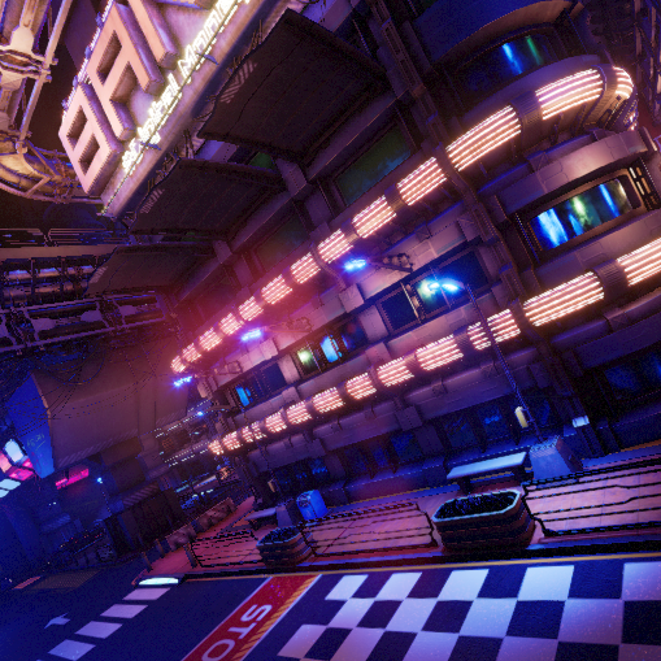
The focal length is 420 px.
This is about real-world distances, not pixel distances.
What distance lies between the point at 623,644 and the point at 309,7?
57.7 ft

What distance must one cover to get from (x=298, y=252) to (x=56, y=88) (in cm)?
7767

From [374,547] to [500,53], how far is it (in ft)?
47.9

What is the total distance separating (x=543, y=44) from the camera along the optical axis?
39.2ft

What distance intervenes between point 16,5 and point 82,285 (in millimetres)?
14588

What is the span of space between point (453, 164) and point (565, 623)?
10.5 m

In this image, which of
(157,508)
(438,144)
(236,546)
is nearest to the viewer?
(438,144)

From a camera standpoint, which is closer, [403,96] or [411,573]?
[411,573]

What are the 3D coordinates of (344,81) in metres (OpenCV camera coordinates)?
(0.45, -7.11, 12.29)

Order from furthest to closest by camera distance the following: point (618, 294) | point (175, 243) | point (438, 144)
point (175, 243) > point (438, 144) > point (618, 294)

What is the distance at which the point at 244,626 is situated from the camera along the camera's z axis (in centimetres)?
1153

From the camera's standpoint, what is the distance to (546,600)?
7073 mm

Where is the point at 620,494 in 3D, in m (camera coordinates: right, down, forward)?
(6.49, 3.67, 8.73)

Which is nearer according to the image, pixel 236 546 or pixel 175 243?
pixel 175 243

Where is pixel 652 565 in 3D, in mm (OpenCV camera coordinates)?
(5585, 4080, 6661)

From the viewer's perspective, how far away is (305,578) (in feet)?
41.5

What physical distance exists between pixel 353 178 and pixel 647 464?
11955 millimetres

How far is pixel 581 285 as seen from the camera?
1007cm

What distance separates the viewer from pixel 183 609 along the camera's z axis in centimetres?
1494

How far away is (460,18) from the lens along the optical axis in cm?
1135

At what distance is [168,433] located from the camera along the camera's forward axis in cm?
5971

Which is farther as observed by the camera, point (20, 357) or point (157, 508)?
point (157, 508)

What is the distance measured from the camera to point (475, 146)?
10818 millimetres
